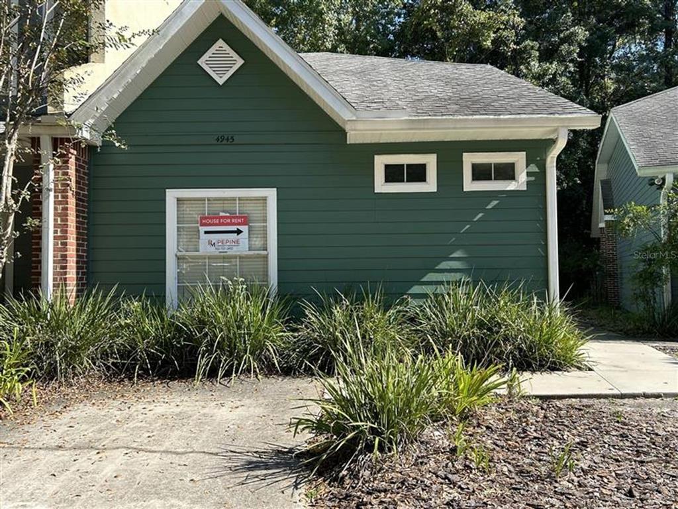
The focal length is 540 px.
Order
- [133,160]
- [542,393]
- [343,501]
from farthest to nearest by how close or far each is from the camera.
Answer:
1. [133,160]
2. [542,393]
3. [343,501]

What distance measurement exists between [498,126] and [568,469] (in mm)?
4886

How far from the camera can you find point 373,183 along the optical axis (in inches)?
306

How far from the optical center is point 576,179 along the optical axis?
21.2 meters

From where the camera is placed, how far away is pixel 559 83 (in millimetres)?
20375

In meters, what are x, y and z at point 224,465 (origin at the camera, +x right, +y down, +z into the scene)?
(-0.80, 1.47, 3.79)

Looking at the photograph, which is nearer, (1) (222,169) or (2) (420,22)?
(1) (222,169)

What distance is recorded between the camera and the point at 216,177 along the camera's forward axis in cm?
773

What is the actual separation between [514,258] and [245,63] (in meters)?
4.69

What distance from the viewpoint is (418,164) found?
25.8ft

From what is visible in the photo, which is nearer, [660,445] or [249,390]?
[660,445]

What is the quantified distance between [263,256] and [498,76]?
16.9 ft

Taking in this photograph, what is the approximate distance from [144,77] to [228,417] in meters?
4.93

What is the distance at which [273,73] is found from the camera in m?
7.63

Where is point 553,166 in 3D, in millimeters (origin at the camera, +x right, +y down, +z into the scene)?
(3033, -1252, 7688)

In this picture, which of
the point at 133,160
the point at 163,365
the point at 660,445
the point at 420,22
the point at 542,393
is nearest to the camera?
the point at 660,445

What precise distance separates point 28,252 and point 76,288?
274 cm

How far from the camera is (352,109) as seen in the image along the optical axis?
22.8 feet

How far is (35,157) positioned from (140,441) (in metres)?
4.75

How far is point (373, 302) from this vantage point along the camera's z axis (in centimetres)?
712

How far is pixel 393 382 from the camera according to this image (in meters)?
3.87

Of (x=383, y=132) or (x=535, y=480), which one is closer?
(x=535, y=480)

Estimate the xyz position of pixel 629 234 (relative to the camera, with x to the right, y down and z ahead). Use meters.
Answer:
(5.50, -0.38, 10.26)
